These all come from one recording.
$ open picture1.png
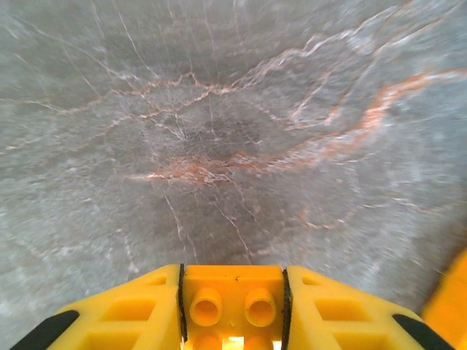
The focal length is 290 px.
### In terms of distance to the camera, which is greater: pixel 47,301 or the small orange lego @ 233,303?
pixel 47,301

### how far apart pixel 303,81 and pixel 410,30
46 millimetres

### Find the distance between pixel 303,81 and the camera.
110 millimetres

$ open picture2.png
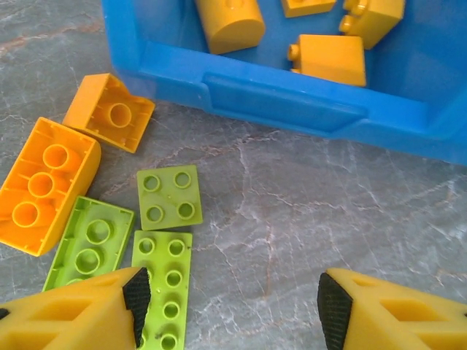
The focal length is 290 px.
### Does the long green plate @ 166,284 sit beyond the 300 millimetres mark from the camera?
no

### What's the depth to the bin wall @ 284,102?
130 millimetres

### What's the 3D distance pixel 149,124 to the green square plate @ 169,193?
50 millimetres

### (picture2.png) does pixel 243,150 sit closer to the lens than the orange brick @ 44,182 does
no

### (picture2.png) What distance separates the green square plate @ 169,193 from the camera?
150 millimetres

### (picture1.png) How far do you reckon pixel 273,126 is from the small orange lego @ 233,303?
65 millimetres

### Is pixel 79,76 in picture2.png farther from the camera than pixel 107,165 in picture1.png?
yes

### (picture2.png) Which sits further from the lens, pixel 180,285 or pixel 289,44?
pixel 289,44

